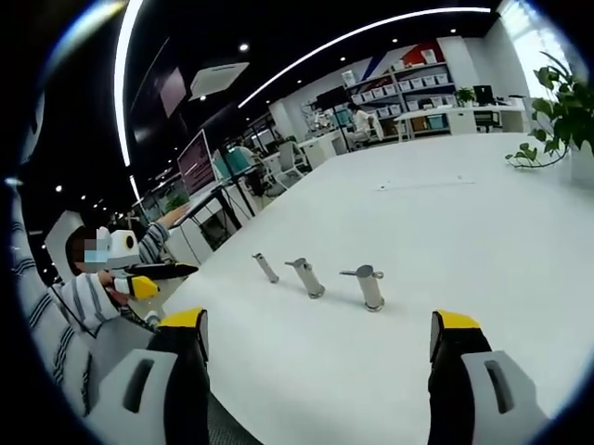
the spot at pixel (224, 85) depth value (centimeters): 261.4
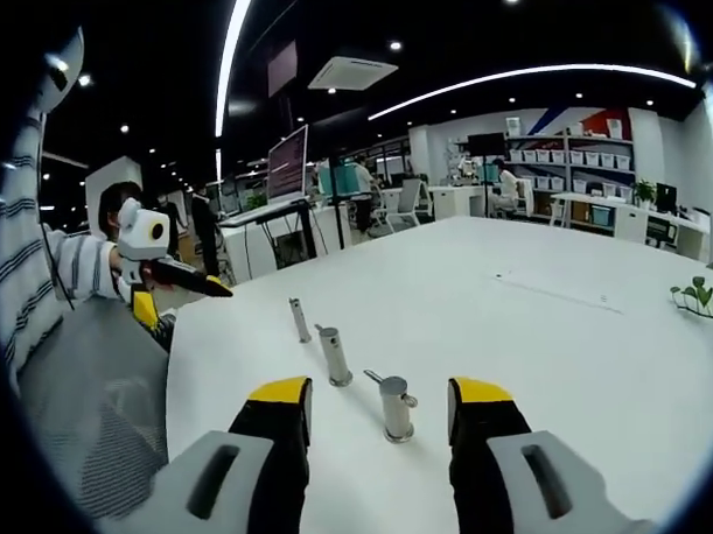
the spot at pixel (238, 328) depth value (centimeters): 39.1
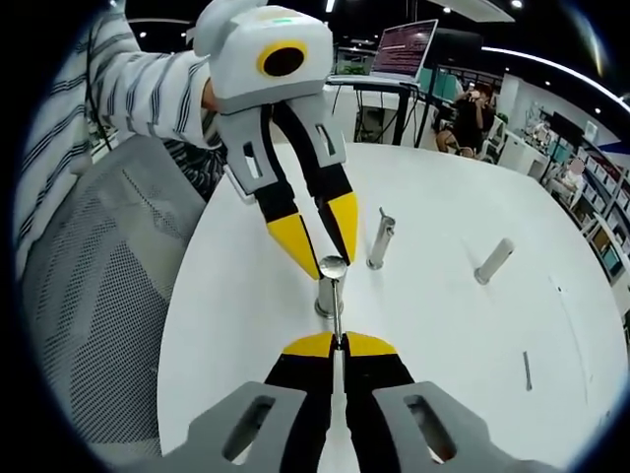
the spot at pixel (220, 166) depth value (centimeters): 71.8
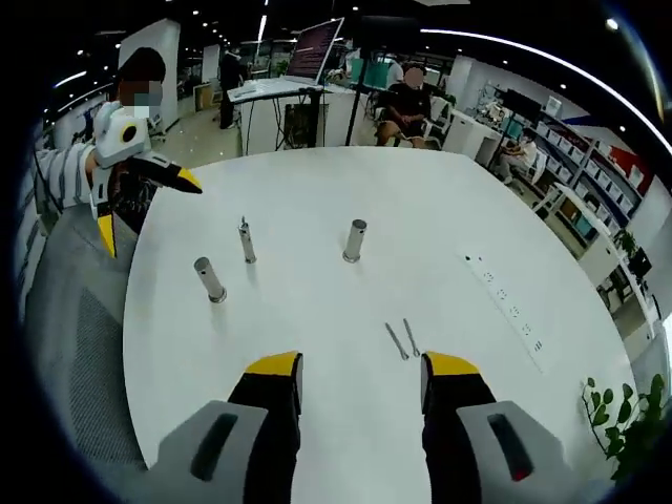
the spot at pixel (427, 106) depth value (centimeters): 183.2
